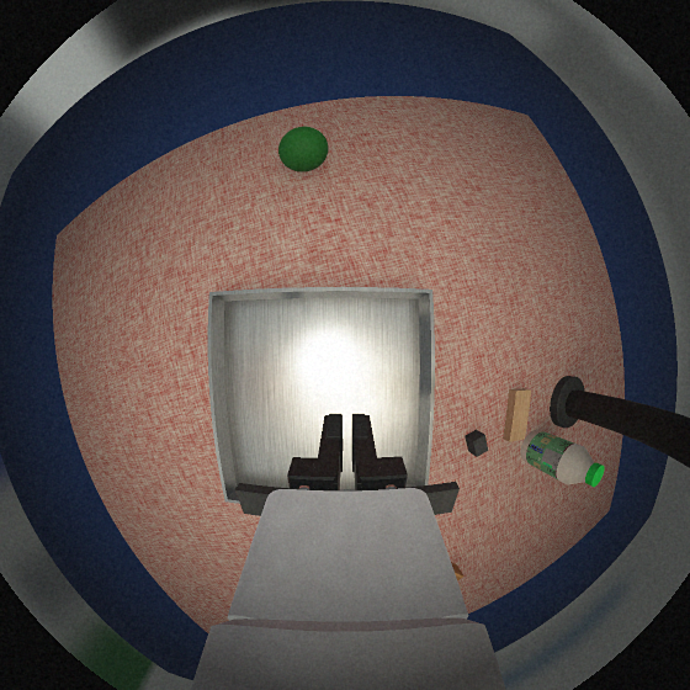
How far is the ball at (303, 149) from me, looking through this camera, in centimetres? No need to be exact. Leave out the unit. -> 25
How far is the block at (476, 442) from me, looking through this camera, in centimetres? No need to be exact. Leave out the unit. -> 29
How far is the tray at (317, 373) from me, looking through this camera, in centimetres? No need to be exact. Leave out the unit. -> 30
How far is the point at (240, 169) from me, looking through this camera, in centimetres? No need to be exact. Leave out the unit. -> 30
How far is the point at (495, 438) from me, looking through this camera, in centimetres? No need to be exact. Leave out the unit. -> 32
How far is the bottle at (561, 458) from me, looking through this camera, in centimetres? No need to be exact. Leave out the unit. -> 23
